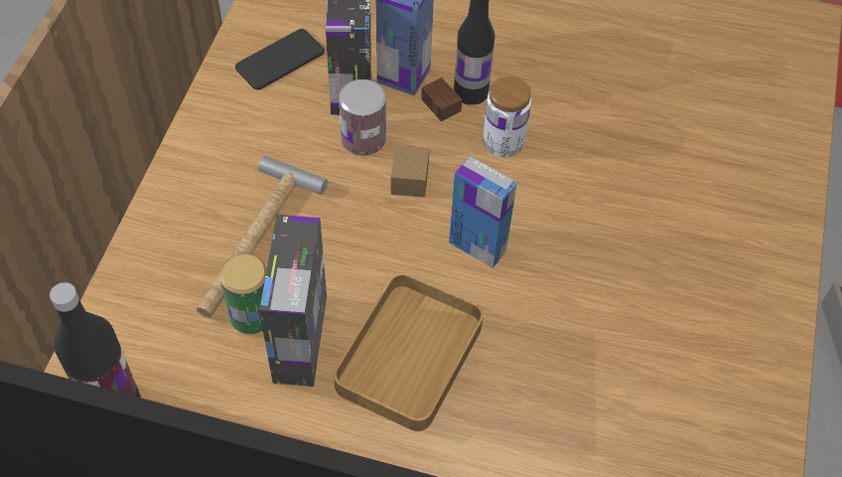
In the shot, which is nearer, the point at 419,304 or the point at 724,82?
the point at 419,304

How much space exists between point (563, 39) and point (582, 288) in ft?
1.691

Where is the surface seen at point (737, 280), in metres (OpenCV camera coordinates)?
(0.482, 0.064, 1.722)

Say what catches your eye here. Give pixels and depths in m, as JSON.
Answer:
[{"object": "tray", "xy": [408, 351], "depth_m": 1.637}, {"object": "box", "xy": [482, 211], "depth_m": 1.626}]

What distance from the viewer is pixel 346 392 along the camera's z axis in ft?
5.166

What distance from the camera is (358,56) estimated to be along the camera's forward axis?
1.766 meters

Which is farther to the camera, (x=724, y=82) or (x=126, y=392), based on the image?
(x=724, y=82)

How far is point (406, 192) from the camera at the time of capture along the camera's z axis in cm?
178.7

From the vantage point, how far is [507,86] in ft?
5.770

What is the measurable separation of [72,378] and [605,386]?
73.0 centimetres

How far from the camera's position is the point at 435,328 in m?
1.659

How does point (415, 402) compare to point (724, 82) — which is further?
point (724, 82)

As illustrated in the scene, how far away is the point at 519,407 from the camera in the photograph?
159.4 centimetres

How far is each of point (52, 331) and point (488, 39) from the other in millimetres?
960

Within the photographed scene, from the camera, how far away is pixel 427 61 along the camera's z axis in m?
1.908

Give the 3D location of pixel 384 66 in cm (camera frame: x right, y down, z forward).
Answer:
(-6.0, -28.7, 188.2)

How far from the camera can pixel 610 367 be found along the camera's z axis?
1.634 meters

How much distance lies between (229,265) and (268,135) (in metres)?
0.354
